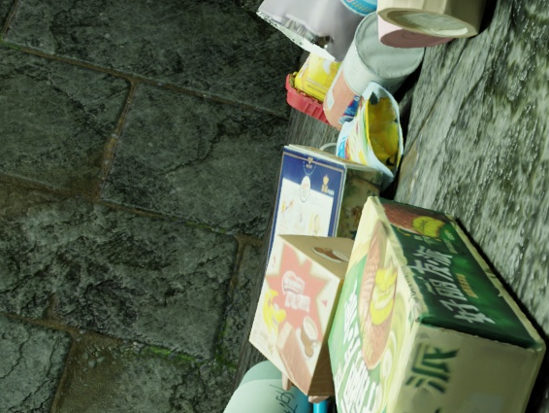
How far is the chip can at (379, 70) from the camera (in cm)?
97.4
